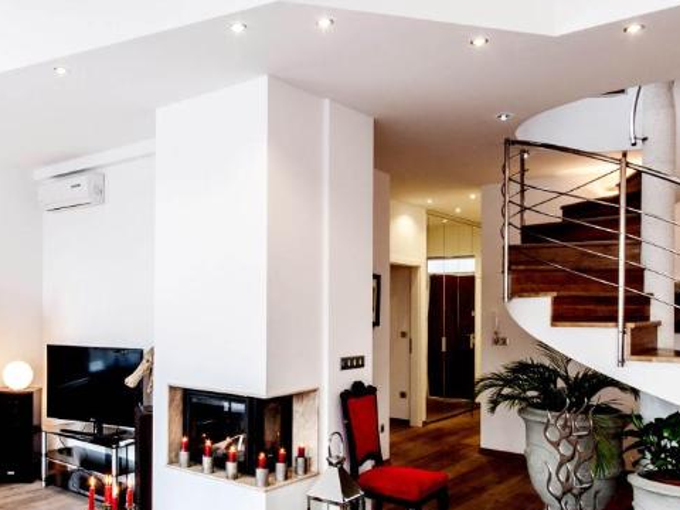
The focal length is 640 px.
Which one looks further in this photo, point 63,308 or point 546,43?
point 63,308

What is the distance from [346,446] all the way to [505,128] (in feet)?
8.71

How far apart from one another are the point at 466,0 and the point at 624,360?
2206mm

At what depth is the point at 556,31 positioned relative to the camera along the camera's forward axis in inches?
135

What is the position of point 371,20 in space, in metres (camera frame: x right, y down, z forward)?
(0.11, -1.07, 3.12)

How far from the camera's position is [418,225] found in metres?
8.48

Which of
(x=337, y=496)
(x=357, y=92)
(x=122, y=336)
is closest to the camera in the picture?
(x=337, y=496)

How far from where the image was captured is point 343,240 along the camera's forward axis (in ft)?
14.0

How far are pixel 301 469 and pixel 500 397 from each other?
5.15 feet

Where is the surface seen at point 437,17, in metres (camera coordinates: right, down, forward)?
(0.41, -1.08, 3.17)

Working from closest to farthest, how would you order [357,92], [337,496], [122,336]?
1. [337,496]
2. [357,92]
3. [122,336]

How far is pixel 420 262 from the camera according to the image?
8.41m

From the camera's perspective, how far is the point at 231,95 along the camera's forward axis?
12.6 ft

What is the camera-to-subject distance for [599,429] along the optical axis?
4262 mm

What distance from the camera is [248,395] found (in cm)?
363

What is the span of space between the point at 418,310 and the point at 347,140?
4.21 m

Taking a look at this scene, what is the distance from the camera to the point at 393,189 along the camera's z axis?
24.1ft

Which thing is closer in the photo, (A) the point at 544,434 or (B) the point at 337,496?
(B) the point at 337,496

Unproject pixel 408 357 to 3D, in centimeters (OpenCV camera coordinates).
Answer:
(81, 133, 832)

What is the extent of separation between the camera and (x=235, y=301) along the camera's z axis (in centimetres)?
371

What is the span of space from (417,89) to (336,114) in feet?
1.68

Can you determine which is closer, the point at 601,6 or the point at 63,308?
the point at 601,6

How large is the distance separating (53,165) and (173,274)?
2477 mm
